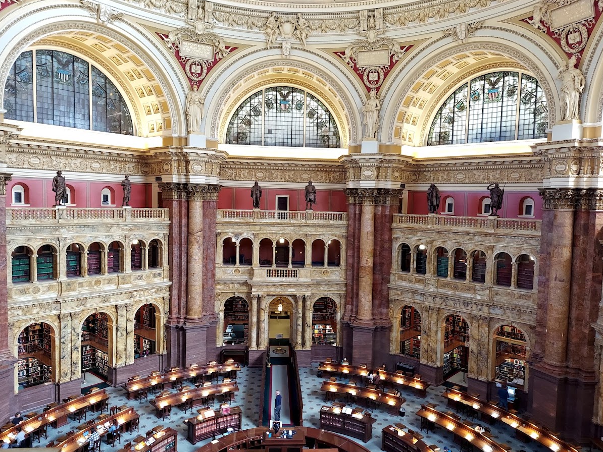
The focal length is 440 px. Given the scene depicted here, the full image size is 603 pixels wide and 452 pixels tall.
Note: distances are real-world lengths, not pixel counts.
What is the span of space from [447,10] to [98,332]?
1145 inches

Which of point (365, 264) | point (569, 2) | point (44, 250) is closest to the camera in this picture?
point (569, 2)

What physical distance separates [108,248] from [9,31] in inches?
490

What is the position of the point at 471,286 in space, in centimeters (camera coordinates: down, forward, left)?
(356, 2610, -1003)

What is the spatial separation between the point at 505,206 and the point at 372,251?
340 inches

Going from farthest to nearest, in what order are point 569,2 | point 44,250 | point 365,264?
point 365,264 → point 44,250 → point 569,2

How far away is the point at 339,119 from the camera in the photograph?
3290cm

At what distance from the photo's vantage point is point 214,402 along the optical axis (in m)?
24.5

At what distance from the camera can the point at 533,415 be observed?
22443 mm

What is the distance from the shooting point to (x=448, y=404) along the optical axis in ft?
81.0

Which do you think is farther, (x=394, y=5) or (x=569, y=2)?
(x=394, y=5)

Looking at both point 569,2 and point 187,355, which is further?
point 187,355

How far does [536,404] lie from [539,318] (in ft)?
14.0

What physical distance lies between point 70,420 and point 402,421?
660 inches

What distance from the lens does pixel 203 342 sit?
2874cm

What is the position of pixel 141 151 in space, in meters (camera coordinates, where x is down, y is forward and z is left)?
(-4.86, 28.84, 10.45)

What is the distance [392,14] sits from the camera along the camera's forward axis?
2715 cm

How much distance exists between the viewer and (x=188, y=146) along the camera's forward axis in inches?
1074

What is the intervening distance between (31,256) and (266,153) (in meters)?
16.7

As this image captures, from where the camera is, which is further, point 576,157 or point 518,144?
point 518,144

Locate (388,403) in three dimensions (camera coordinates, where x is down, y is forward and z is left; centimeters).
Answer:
(939, 2335, -460)

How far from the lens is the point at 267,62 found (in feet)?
94.7

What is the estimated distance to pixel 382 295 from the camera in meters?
29.5
